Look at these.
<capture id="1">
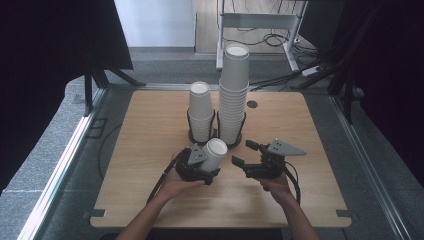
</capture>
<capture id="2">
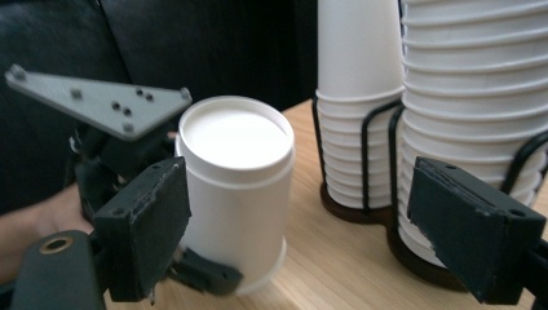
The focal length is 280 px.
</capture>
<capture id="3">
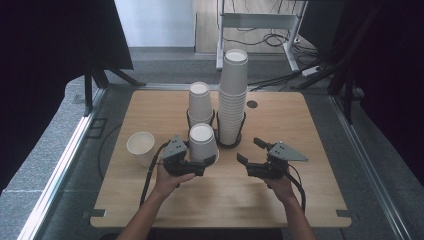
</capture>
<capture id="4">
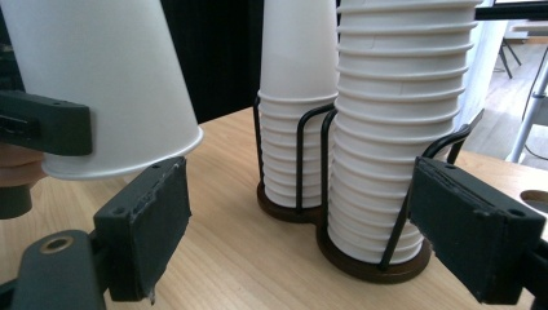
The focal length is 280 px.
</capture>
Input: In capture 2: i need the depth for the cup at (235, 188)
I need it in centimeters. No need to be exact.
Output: 13cm
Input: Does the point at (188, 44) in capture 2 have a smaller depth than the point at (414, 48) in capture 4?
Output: no
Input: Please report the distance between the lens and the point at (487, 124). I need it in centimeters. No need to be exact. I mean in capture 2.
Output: 16cm
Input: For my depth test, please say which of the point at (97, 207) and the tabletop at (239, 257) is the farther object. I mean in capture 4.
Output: the point at (97, 207)
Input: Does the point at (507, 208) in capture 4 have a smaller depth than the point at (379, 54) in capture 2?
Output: yes
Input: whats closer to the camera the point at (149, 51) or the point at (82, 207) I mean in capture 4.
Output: the point at (149, 51)
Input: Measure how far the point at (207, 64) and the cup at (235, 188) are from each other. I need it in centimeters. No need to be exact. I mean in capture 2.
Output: 119cm
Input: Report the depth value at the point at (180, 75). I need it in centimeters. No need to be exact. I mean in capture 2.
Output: 118cm
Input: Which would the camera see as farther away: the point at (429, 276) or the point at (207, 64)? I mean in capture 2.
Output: the point at (207, 64)
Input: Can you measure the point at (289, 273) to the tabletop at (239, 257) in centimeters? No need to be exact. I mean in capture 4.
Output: 5cm
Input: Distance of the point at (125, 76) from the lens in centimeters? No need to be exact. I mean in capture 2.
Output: 104cm
